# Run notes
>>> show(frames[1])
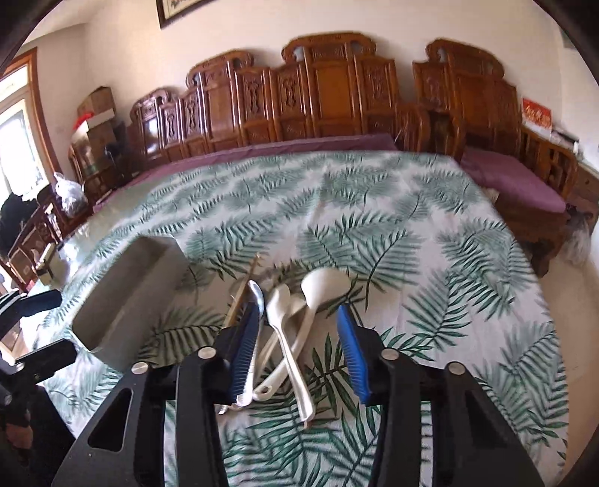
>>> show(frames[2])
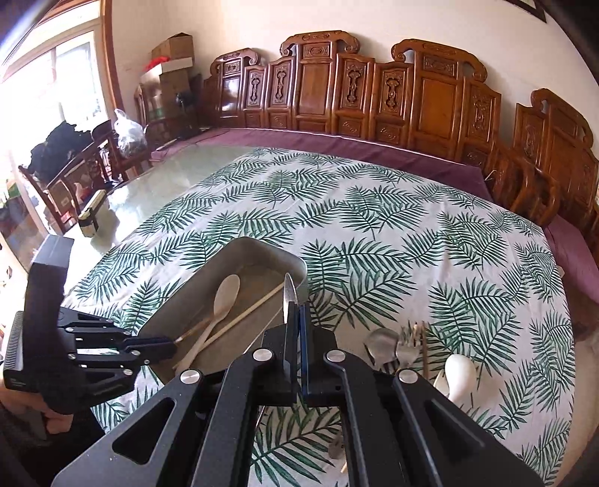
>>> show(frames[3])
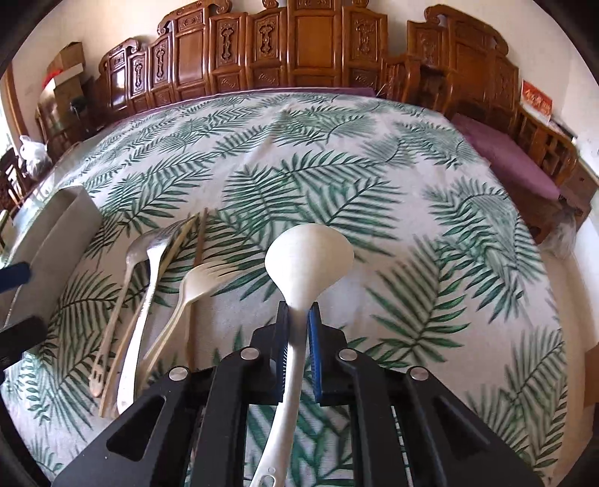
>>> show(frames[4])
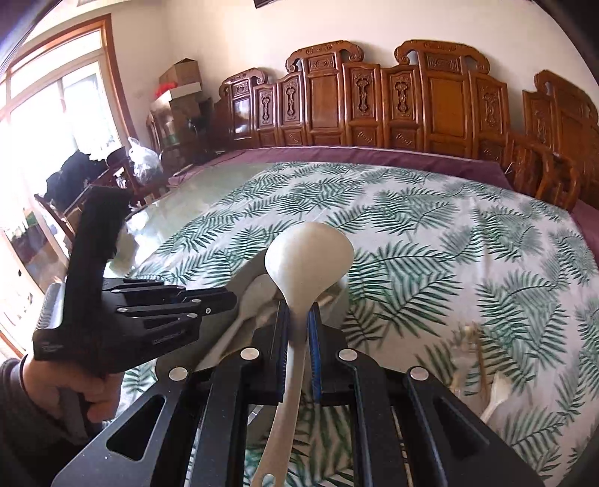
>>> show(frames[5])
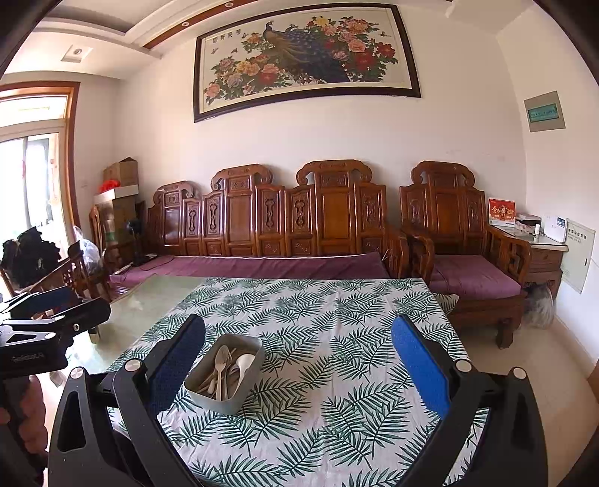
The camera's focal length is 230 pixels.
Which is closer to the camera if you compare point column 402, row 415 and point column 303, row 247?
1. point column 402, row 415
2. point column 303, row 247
1
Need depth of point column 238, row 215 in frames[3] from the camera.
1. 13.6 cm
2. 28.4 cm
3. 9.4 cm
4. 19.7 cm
4
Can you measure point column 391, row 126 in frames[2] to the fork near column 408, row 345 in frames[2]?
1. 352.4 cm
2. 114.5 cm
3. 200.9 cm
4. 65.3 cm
2
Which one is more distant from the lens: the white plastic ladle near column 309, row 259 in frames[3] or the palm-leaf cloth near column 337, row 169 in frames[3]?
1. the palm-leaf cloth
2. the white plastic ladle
1
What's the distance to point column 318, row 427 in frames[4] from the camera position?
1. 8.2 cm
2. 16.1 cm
2
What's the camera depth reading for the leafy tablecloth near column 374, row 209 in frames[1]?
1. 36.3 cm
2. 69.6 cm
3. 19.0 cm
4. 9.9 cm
1
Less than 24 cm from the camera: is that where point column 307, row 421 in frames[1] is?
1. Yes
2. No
1
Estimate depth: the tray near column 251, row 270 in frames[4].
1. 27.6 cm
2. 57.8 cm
1
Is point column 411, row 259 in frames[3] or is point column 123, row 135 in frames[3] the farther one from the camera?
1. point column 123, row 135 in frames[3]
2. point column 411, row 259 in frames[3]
1
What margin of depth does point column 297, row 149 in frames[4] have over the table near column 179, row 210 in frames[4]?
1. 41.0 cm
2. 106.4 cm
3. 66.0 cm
3
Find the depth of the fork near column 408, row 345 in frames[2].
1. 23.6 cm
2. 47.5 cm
1
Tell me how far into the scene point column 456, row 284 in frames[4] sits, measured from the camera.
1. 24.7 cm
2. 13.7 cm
1
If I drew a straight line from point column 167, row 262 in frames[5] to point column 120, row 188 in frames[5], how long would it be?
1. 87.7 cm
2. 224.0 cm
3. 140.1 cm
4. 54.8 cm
1
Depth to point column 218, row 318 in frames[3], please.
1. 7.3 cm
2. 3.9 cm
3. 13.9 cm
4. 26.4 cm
3
